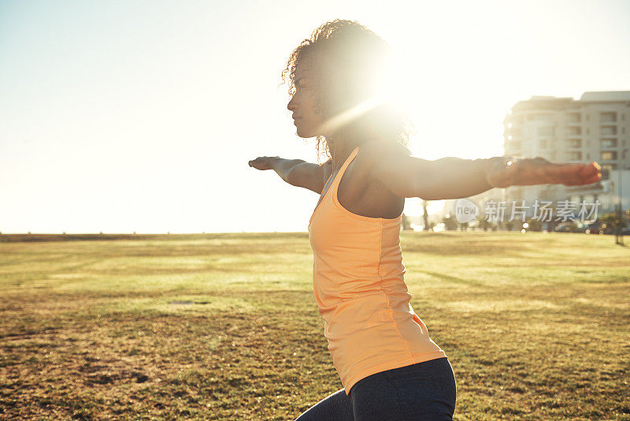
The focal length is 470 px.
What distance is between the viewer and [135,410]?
4578 mm

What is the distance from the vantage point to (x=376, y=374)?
1625 mm

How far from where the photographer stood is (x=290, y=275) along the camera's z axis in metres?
17.9

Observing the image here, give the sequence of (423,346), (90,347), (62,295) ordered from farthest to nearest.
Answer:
(62,295)
(90,347)
(423,346)

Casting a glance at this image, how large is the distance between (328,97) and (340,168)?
15.6 inches

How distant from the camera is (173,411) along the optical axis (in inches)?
180

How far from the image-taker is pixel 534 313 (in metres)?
9.66

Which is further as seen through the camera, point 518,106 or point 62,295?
point 518,106

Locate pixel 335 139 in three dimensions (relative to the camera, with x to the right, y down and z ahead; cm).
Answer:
(9, -30, 199)

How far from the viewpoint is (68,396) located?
4.91 metres

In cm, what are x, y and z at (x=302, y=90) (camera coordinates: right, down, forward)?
(-6, -53, 207)

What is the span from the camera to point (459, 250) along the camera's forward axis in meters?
33.0

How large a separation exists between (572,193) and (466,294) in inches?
2189

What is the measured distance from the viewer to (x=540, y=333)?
7789 mm

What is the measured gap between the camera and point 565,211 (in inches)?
1667

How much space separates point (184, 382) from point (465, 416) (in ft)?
10.1

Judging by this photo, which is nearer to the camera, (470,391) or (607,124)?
(470,391)

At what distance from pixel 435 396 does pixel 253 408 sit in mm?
3450

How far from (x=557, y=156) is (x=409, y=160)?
88122 millimetres

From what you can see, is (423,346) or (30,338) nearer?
(423,346)

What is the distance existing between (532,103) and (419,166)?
8678cm

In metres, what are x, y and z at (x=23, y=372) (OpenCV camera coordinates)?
(-3.56, 1.97, 5.68)

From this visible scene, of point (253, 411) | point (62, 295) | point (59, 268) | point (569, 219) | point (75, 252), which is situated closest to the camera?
point (253, 411)
